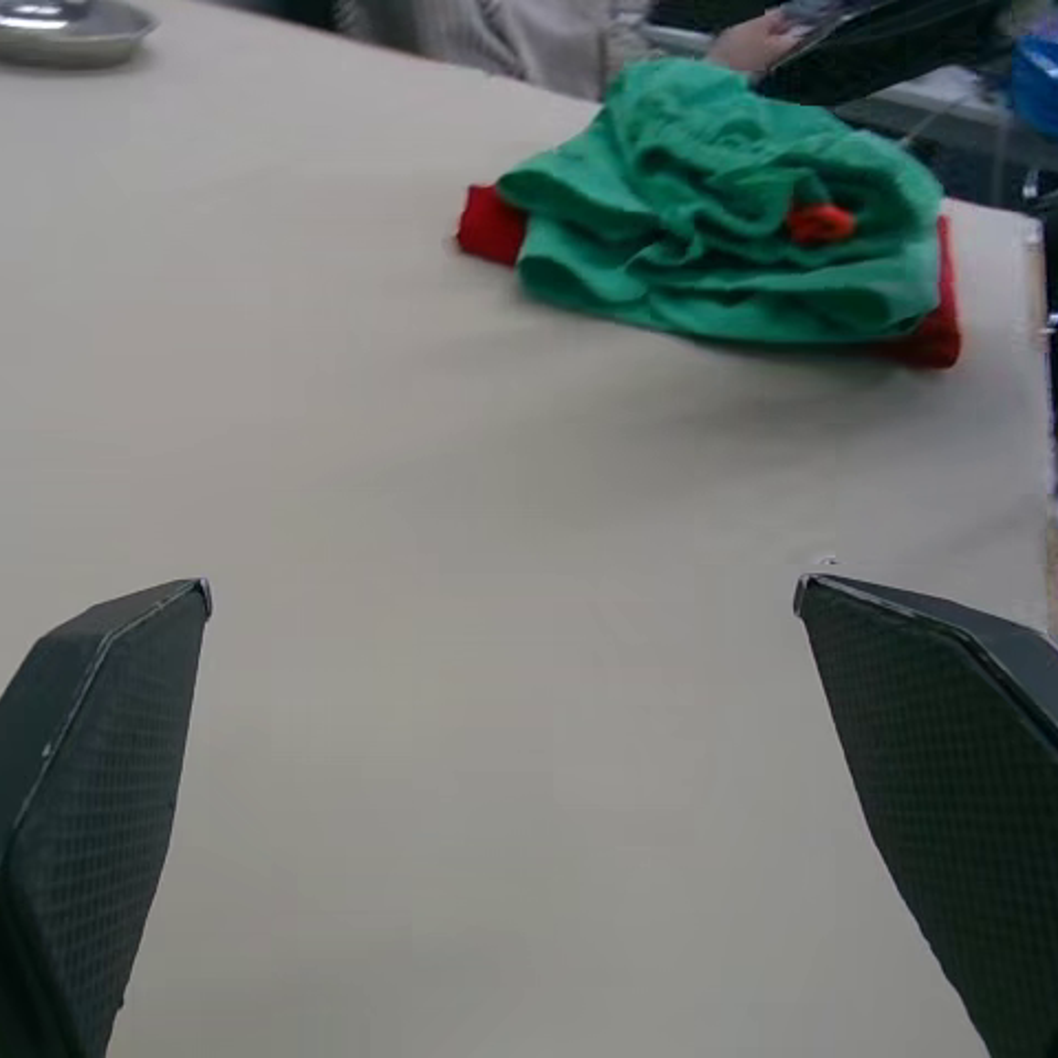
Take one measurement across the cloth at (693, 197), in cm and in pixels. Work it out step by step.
Physical span ≈ 18.9 cm
Edge pixels: (512, 170), (932, 233)
Apparent span = √((932 - 512)² + (233 - 170)²) = 425 px
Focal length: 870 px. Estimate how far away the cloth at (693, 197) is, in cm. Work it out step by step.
Depth = focal length · physical span / apparent span = 870 · 18.9 / 425 = 38.7 cm
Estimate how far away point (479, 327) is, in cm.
35.0
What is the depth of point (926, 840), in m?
0.076
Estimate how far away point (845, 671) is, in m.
0.091
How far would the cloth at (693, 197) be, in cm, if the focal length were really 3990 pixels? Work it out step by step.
Depth = focal length · physical span / apparent span = 3990 · 18.9 / 425 = 177.4 cm
